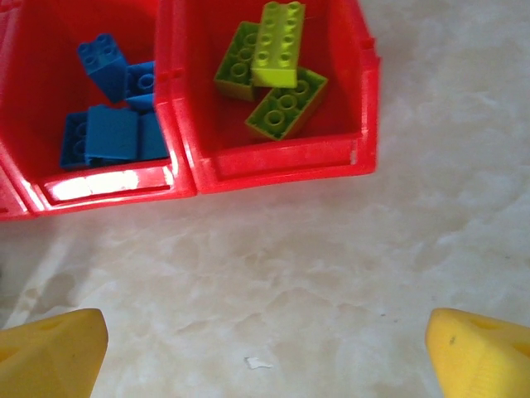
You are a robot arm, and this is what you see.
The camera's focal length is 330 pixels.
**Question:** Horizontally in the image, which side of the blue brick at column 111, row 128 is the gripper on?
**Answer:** right

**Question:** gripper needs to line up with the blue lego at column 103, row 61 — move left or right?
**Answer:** left

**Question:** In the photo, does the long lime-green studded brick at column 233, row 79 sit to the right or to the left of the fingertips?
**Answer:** left

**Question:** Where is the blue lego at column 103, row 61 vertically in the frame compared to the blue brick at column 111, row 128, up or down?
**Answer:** up

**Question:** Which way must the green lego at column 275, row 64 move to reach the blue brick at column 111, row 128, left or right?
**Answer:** left

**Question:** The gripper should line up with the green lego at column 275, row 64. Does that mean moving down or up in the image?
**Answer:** up

